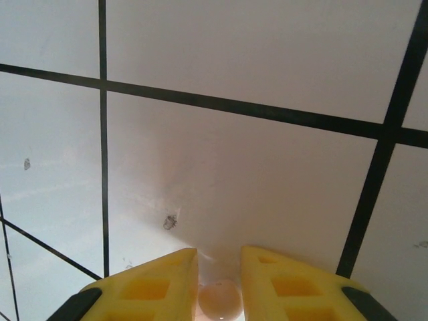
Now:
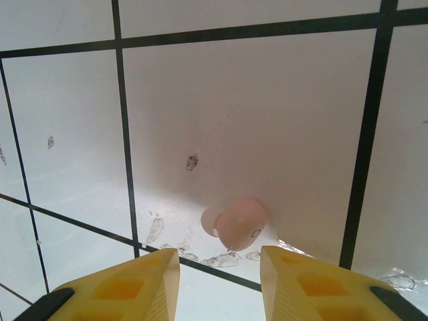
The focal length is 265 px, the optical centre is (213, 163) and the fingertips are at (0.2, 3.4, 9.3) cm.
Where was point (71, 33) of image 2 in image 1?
[54, 60]
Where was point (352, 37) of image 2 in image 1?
[351, 142]
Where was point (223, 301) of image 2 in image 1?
out of view
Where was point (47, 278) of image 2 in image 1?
[15, 293]
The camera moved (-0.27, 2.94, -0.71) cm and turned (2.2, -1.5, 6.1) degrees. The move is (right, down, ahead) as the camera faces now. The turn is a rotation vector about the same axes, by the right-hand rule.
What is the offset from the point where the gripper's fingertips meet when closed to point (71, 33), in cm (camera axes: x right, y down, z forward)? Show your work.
In image 1: (54, 60)
Lens distortion: small
With the camera's turn undone = (54, 60) rotated by (-2.2, 1.5, -6.1) degrees = (56, 90)
Disparity in y = 90 - 33 = 57 px
Pixels from centre = 90 - 163 = -73 px
Depth = (focal length * move down - pixels from centre * move ahead) / disparity = (265 * 2.94 - (-73) * (-0.71)) / 57 = (779.1 - 51.83) / 57 = 727.27 / 57 = 12.8 cm
Right of the camera ~ -7.0 cm
Down from the camera ~ -6.4 cm
From the fingertips = (right, down, depth) - fingertips = (-7.0, -6.4, 12.8) - (0.2, 3.4, 9.3) = (-7.2, -9.8, 3.5) cm
Between the fingers? no
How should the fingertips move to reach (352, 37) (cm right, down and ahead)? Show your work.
In image 1: (351, 142)
Lens distortion: small
With the camera's turn undone = (351, 142) rotated by (-2.2, 1.5, -6.1) degrees = (357, 137)
Disparity in y = 137 - 37 = 100 px
Pixels from centre = 137 - 163 = -26 px
Depth = (focal length * move down - pixels from centre * move ahead) / disparity = (265 * 2.94 - (-26) * (-0.71)) / 100 = (779.1 - 18.46) / 100 = 760.64 / 100 = 7.6 cm
Right of the camera = (x - centre x) * depth / focal length = (352 - 213) * 7.6 / 265 = 4.0 cm
Down from the camera = (y - centre y) * depth / focal length = (37 - 163) * 7.6 / 265 = -3.6 cm
From the fingertips = (right, down, depth) - fingertips = (4.0, -3.6, 7.6) - (0.2, 3.4, 9.3) = (3.8, -7.0, -1.7) cm
Between the fingers? no
